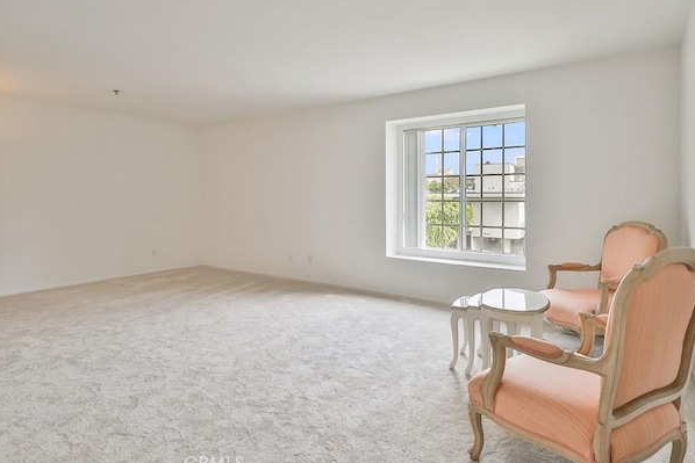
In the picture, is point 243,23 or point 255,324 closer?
point 243,23

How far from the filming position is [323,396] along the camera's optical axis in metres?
2.43

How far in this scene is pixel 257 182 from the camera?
625 cm

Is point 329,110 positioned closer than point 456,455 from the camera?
No

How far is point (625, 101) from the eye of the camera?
3.42 meters

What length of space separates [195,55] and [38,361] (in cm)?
268

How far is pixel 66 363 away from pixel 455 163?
4.12 metres

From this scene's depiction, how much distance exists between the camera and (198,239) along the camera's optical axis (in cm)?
713

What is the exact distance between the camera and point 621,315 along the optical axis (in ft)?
4.07

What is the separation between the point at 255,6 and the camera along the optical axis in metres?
2.52

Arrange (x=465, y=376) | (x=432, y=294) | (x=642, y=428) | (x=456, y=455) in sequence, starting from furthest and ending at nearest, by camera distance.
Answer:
1. (x=432, y=294)
2. (x=465, y=376)
3. (x=456, y=455)
4. (x=642, y=428)

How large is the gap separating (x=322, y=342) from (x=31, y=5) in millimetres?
3055

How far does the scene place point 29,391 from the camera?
8.22ft

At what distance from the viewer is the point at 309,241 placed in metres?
5.69

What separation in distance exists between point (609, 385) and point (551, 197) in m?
2.88

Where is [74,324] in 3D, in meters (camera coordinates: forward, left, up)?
(3.83, 2.59, -0.88)

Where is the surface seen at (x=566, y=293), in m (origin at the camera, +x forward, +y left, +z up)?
(3.15, -1.71, -0.48)

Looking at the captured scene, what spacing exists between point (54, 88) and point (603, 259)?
5.81 m

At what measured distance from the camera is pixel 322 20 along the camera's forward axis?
2717 mm

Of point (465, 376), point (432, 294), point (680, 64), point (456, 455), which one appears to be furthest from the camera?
point (432, 294)

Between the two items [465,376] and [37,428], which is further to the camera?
[465,376]

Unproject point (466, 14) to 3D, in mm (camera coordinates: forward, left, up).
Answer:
(2641, -787, 1438)

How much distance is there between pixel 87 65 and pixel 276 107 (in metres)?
2.27
